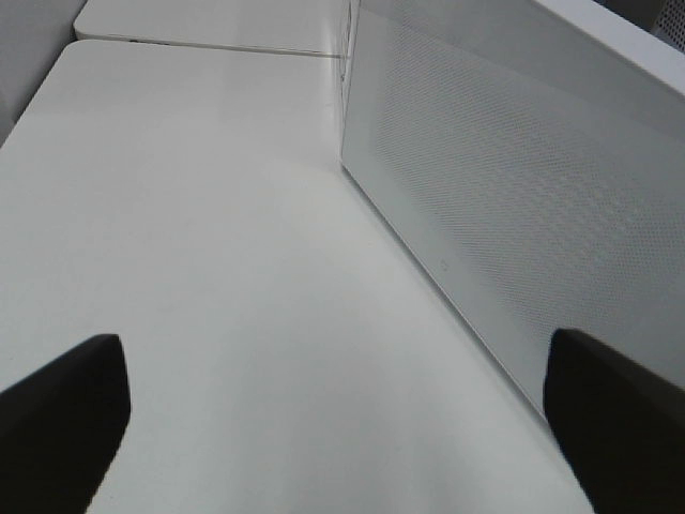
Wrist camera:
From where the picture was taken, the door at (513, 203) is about 0.332 meters away.
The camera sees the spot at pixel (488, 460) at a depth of 0.348 meters.
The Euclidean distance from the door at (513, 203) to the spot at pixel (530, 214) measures 0.014 meters.
